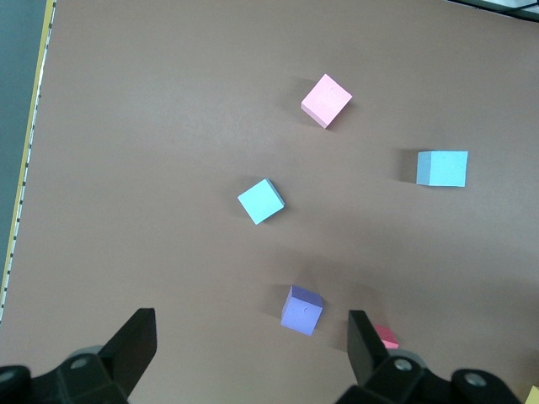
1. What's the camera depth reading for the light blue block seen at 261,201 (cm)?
57.9 cm.
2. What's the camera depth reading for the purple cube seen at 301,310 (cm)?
59.8 cm.
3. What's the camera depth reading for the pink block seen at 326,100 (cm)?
55.3 cm.
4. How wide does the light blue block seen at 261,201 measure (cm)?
6.3 cm.
